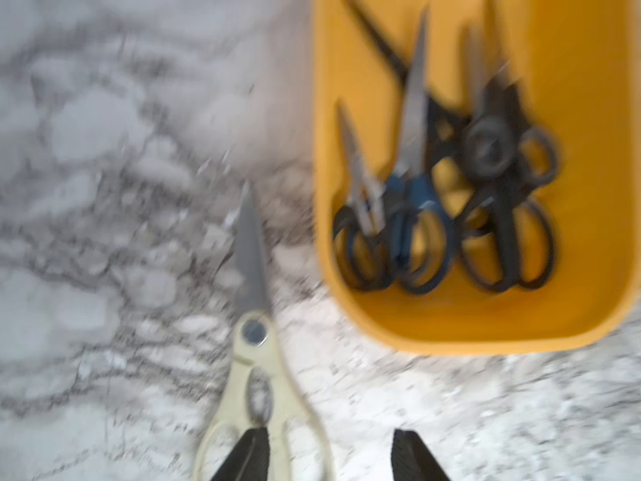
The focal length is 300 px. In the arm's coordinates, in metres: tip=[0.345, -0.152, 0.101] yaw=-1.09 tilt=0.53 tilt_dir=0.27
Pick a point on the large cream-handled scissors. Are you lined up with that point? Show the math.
Large cream-handled scissors: at (253, 334)
Going straight down, the gripper lands at: (308, 362)
Gap right in the image ≈ -0.034 m
Gap up in the image ≈ 0.019 m
Image right, in the arm's axes = (cos(yaw), sin(yaw)) = (cos(-1.09), sin(-1.09)) = (0.462, -0.887)
Image up, in the arm's axes = (-sin(yaw), cos(yaw)) = (0.887, 0.462)
Move = gap right · image right + gap up · image up = -0.034 · (0.462, -0.887) + 0.019 · (0.887, 0.462) = (0.001, 0.039) m
Goal = tip + move = (0.345, -0.152) + (0.001, 0.039) = (0.346, -0.113) m
Length of the move = √(0.001² + 0.039²) = 0.039 m
Lined up (within 0.02 m)? 0.039 ≥ 0.02, so no
